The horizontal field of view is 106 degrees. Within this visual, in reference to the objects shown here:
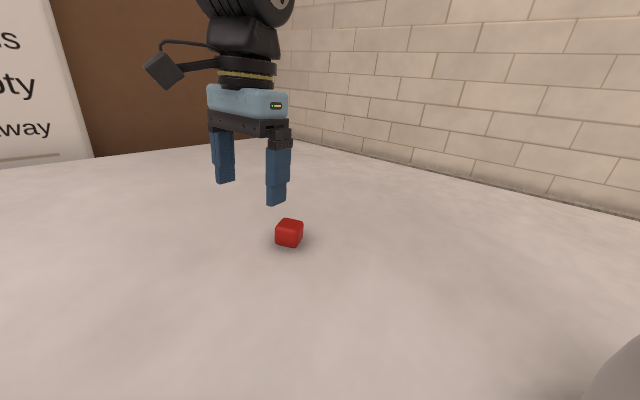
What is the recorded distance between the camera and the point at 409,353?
27.5 cm

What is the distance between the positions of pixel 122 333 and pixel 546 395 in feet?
1.470

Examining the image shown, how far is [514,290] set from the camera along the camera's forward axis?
38.7cm

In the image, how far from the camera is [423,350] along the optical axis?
280 mm

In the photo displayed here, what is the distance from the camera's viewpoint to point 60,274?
33.1cm

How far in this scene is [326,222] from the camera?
530 millimetres

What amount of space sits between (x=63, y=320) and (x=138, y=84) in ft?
3.210

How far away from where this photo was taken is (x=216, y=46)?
0.253 metres

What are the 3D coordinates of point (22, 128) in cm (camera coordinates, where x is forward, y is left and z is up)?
(70.1, 85.5, 20.5)

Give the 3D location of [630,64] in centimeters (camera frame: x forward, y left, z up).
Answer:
(68.1, -86.7, 37.9)

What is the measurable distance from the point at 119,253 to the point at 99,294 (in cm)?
8.7

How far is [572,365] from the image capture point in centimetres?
28.0

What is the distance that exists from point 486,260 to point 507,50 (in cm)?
77.4

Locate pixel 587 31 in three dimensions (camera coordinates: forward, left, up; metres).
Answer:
(0.706, -0.775, 0.488)

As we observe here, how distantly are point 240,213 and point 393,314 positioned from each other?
1.188 ft

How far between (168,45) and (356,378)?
1.269 metres

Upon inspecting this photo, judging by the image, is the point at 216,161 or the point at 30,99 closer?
the point at 216,161

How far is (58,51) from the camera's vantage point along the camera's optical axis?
28.12 inches

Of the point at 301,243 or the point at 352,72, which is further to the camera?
the point at 352,72

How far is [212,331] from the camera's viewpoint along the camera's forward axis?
0.907 ft

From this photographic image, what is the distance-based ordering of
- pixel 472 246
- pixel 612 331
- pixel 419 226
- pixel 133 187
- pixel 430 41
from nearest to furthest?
1. pixel 612 331
2. pixel 472 246
3. pixel 419 226
4. pixel 133 187
5. pixel 430 41

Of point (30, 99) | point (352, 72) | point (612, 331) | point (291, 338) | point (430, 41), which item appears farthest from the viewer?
point (352, 72)

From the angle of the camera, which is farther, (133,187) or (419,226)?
(133,187)
